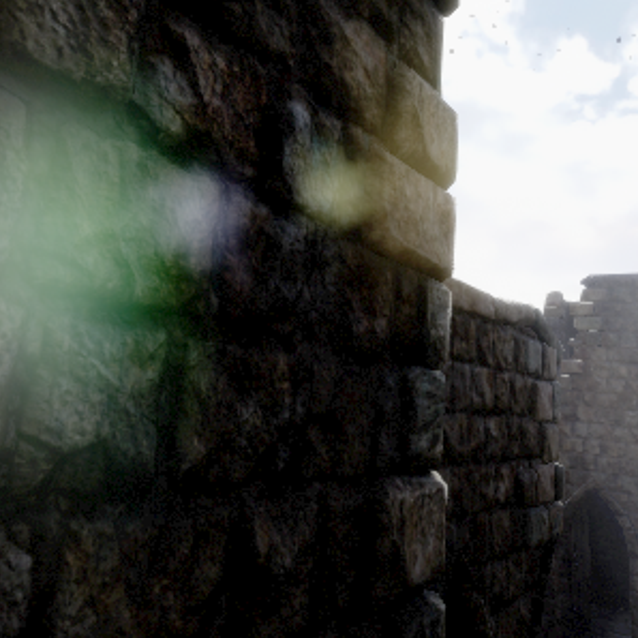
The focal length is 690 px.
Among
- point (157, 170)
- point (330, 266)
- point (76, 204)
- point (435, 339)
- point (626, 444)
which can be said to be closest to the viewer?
point (76, 204)

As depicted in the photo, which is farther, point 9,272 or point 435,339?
point 435,339

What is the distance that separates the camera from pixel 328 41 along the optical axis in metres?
2.27

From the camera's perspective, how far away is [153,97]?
5.28ft

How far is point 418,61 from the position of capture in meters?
2.88

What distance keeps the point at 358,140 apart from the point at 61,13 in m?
1.35

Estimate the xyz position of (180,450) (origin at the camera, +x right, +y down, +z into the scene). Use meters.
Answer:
(-0.34, 0.31, 1.74)

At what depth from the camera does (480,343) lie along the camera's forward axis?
6.52 metres

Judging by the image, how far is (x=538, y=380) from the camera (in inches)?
312

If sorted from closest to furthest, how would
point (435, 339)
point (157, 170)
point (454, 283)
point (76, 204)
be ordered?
point (76, 204) → point (157, 170) → point (435, 339) → point (454, 283)

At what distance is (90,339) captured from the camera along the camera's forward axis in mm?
1494

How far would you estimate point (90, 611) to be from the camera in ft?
5.04

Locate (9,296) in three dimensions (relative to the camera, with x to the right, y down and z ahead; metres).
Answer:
(-0.61, -0.05, 1.32)

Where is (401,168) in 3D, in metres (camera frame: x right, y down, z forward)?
(0.32, -0.59, 2.59)

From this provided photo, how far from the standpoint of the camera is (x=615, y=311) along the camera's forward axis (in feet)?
65.9

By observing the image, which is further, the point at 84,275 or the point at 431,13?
the point at 431,13

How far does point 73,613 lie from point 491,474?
18.4 ft

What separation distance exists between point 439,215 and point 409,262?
1.05 feet

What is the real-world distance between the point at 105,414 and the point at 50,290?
0.31 metres

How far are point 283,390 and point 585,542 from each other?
2133 centimetres

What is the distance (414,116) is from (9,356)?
189 centimetres

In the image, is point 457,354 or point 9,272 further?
point 457,354

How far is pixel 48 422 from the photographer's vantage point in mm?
1417
